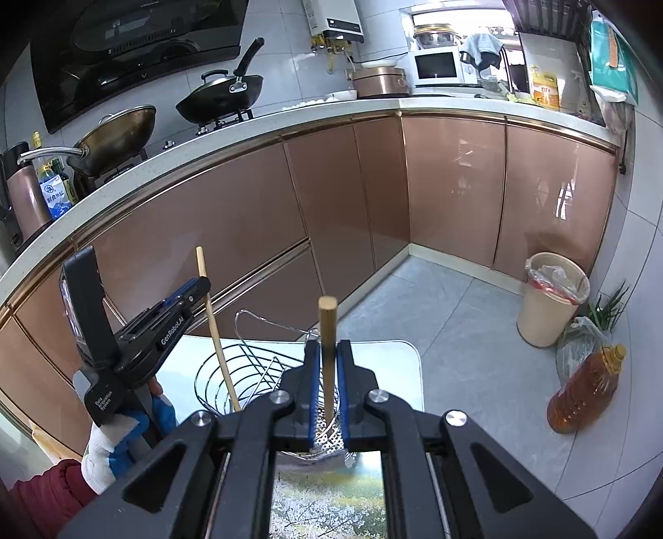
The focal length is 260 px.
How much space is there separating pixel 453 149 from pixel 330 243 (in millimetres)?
606

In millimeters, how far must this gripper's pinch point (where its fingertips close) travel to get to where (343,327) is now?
895

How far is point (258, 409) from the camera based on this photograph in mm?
71

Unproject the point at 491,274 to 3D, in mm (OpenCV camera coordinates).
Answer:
(731, -24, 970)

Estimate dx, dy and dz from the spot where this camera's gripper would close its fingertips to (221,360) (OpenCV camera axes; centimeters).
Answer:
(-10.1, 3.9, 8.5)

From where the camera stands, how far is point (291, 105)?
3.568 ft

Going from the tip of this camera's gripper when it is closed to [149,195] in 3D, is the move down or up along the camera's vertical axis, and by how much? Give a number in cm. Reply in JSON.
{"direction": "up", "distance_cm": 20.9}

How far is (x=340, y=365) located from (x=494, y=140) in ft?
3.12

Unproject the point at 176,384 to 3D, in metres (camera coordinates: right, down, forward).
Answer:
(-0.270, 0.187, 0.367)

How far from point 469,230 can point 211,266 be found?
97.7 cm

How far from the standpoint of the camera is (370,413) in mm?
74

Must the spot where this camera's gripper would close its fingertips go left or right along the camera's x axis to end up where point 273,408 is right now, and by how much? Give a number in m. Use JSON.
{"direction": "left", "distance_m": 0.019}

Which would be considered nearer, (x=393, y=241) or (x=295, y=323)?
(x=295, y=323)

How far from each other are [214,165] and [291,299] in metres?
0.47

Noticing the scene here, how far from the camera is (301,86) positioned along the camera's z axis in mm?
1075

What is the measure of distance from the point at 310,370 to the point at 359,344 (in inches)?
11.61

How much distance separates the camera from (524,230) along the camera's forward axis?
0.74 meters

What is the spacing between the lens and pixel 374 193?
91.2cm

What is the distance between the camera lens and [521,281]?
0.86 m

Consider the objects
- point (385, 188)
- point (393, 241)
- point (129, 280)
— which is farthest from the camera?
point (393, 241)

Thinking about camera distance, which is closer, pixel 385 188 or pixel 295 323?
pixel 295 323

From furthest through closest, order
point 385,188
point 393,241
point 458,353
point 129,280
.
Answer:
point 393,241
point 385,188
point 458,353
point 129,280

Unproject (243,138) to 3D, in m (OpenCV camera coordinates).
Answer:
(-0.196, -0.327, 0.499)

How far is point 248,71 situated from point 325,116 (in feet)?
2.20

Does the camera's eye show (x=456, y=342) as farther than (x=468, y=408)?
Yes

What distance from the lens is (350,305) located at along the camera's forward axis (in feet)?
3.45

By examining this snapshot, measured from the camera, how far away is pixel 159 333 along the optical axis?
146 mm
